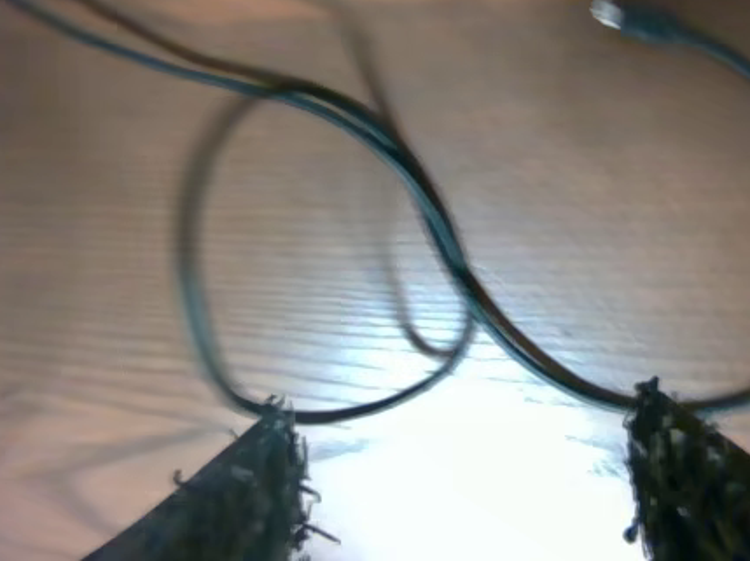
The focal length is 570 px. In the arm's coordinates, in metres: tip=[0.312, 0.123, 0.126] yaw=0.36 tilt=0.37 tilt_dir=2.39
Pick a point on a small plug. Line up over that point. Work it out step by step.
Small plug: at (645, 21)
Going straight down, the gripper lands at: (507, 296)
Gap right in the image ≈ 0.050 m
Gap up in the image ≈ 0.103 m
Image right, in the arm's axes = (cos(yaw), sin(yaw)) = (cos(0.36), sin(0.36)) = (0.936, 0.352)
Image up, in the arm's axes = (-sin(yaw), cos(yaw)) = (-0.352, 0.936)
Move = gap right · image right + gap up · image up = 0.050 · (0.936, 0.352) + 0.103 · (-0.352, 0.936) = (0.011, 0.114) m
Goal = tip + move = (0.312, 0.123) + (0.011, 0.114) = (0.323, 0.237) m
Distance to move = √(0.011² + 0.114²) = 0.115 m
Lined up to begin with (within 0.02 m)? 0.115 ≥ 0.02, so no
